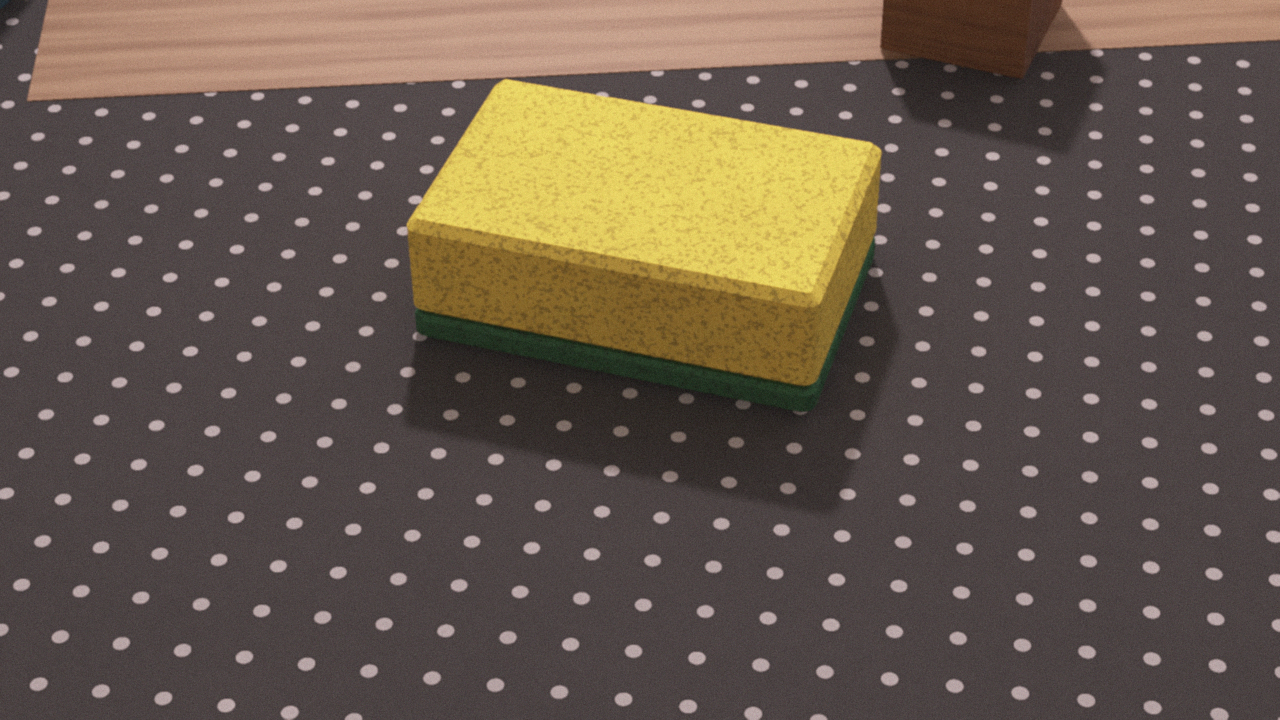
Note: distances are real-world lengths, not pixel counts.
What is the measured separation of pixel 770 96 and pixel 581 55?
48mm

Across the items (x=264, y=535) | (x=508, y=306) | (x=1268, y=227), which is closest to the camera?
(x=264, y=535)

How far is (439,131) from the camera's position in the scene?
1.802 ft

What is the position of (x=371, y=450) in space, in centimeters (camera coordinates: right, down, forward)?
(-5.3, 1.8, 46.8)

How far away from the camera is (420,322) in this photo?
490mm

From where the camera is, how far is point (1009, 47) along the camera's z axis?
0.558 metres

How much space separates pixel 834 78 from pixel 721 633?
0.591 ft

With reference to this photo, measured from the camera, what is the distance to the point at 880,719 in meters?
0.414

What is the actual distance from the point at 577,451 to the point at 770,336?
0.044 m

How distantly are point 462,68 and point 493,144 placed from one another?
79mm

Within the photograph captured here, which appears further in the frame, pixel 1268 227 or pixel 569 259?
pixel 1268 227

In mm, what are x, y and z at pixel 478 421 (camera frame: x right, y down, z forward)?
(-32, 12, 474)

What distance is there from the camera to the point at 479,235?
472 millimetres

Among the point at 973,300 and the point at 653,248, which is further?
the point at 973,300

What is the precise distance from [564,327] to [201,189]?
10.4cm

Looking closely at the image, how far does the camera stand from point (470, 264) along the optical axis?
1.561 ft

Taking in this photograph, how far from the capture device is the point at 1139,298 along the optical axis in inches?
19.73

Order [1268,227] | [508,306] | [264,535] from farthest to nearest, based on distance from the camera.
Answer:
[1268,227] → [508,306] → [264,535]

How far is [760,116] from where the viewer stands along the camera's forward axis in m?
0.553

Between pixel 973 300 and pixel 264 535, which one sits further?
pixel 973 300

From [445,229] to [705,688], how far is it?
111 mm

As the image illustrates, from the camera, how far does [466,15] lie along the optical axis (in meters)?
0.586

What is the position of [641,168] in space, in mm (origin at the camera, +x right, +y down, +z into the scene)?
(0, -39, 487)
